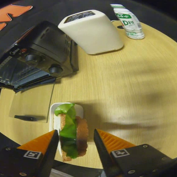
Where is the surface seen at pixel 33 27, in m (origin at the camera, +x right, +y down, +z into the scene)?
(-0.127, -0.181, 0.178)

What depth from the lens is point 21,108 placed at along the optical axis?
396 mm

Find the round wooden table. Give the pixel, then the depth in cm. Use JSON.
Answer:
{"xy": [137, 89], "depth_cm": 21.8}

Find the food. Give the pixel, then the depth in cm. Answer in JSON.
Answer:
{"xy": [72, 133], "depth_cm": 13.9}

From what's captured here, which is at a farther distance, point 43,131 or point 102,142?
point 43,131

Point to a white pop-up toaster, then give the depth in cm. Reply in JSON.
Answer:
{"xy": [92, 32], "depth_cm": 20.8}

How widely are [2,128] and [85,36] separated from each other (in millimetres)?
940

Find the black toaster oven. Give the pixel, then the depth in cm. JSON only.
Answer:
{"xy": [35, 55], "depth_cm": 18.7}

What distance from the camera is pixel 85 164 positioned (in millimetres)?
206

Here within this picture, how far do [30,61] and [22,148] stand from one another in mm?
194

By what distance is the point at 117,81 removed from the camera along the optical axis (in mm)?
246

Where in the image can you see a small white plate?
(55, 122)

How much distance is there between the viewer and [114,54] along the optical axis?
27.8 cm

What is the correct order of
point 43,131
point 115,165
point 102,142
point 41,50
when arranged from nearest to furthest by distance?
point 115,165 < point 102,142 < point 41,50 < point 43,131

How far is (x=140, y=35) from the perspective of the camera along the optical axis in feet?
0.80

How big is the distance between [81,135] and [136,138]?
13.5cm

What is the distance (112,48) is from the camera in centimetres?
26.1

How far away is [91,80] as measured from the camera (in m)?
0.28

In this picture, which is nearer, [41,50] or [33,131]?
[41,50]

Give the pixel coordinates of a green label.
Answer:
(129,22)

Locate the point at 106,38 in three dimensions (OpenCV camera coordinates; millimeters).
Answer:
(49, -147, 224)

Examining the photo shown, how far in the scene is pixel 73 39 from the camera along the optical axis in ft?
0.78

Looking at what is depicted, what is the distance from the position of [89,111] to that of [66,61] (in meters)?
0.16
